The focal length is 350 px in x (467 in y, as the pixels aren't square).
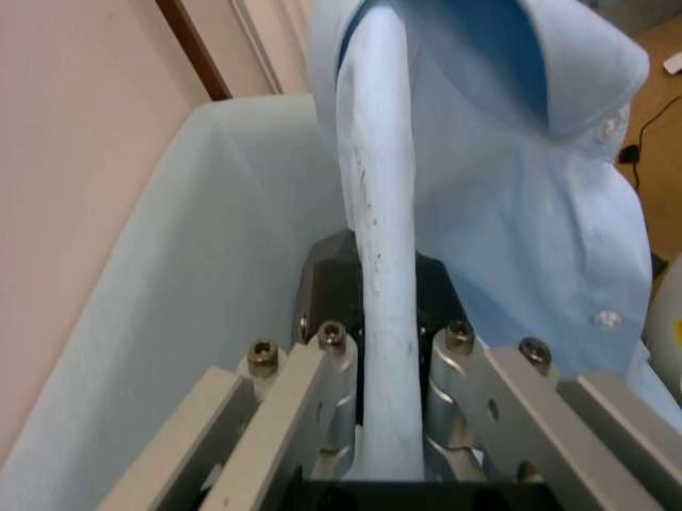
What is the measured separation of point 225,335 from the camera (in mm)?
633

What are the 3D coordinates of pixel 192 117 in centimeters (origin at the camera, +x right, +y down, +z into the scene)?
(-31.3, -22.6, 73.4)

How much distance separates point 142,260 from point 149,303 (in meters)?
0.055

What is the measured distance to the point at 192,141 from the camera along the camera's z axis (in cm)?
68.9

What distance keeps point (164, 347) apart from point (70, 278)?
0.140 metres

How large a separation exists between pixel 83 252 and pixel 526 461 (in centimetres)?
57.3

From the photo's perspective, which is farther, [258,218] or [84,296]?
[258,218]

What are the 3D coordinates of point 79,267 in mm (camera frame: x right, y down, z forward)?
(-360, 10, 474)

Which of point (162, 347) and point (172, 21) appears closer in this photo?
point (162, 347)

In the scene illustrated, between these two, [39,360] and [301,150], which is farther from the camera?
[301,150]

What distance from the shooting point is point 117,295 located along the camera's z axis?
0.488m

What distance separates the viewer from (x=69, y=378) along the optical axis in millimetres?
415

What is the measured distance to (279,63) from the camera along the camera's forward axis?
3.899 feet

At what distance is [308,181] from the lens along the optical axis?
791 millimetres

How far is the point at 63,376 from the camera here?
0.413m

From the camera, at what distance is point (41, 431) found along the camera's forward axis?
0.379 m

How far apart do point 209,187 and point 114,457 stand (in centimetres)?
38.1

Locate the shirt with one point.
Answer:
(512, 160)
